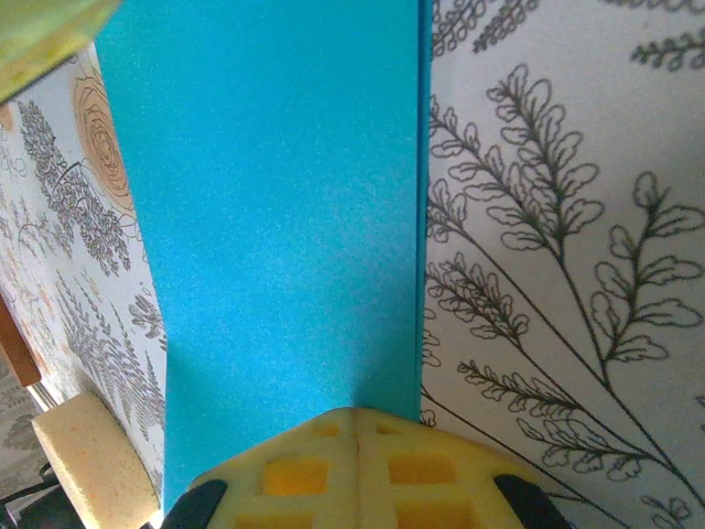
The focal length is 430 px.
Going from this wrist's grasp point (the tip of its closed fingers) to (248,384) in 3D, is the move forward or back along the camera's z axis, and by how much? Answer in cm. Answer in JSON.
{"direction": "forward", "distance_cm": 2.4}

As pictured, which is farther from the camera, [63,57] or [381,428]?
[63,57]

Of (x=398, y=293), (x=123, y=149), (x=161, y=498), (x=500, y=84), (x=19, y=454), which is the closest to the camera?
(x=500, y=84)

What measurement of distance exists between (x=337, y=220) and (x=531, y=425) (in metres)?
0.044

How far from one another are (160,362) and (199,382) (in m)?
0.042

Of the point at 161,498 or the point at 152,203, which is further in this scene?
the point at 161,498

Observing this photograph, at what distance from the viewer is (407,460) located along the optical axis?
0.230 feet

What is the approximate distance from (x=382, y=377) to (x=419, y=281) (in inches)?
0.91

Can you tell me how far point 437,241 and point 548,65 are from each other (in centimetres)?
2.6

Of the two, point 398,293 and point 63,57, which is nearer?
point 398,293

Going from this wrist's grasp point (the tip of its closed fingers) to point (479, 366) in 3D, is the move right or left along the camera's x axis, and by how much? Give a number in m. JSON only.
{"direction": "right", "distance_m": 0.018}

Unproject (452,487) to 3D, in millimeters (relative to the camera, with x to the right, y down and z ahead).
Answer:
(14, 31, 60)

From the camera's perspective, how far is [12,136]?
0.620 feet

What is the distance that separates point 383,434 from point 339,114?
0.054 metres

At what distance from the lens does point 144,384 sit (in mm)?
198

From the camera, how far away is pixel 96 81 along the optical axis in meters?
0.114

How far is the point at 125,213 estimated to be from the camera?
13.6 centimetres

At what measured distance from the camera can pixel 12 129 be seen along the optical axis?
18.4 cm

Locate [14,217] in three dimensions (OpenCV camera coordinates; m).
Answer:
(-0.201, -0.027, 0.251)

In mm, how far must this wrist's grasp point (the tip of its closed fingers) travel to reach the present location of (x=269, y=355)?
28

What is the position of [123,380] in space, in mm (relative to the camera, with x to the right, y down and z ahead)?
(-122, 61, 224)

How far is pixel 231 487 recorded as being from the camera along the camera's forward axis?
0.200 ft

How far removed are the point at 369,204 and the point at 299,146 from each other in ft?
0.054

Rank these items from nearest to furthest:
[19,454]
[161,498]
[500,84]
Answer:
[500,84] < [161,498] < [19,454]

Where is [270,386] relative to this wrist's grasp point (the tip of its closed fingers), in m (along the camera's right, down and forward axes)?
(-0.023, -0.004, 0.016)

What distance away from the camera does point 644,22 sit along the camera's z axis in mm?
39

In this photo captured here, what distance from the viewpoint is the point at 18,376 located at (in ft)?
1.509
